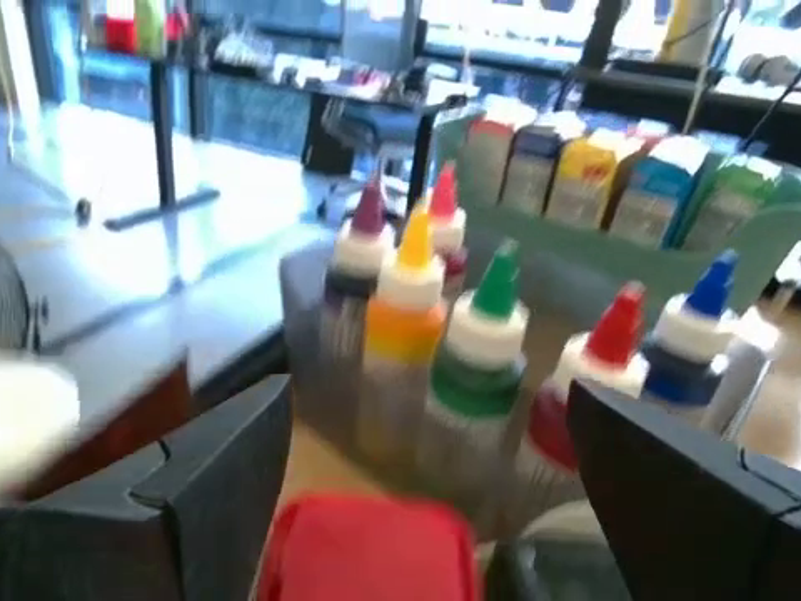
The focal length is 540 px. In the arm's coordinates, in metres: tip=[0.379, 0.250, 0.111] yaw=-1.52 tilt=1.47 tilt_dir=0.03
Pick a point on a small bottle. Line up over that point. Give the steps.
Small bottle: pixel (476, 378)
Spot straight below the gripper: (400, 532)
Offset right in the picture ≈ 0.031 m
Offset up in the picture ≈ 0.074 m
Picture right, in the arm's axes = (cos(yaw), sin(yaw)) = (cos(-1.52), sin(-1.52)) = (0.051, -0.999)
Picture up, in the arm's axes = (-sin(yaw), cos(yaw)) = (0.999, 0.051)
Move = offset right × picture right + offset up × picture up = 0.031 × (0.051, -0.999) + 0.074 × (0.999, 0.051) = (0.076, -0.027) m
Target = tip + move = (0.379, 0.250) + (0.076, -0.027) = (0.455, 0.223) m
Distance to move = √(0.076² + (-0.027)²) = 0.081 m
Lined up already (within 0.02 m)? 0.081 ≥ 0.02, so no
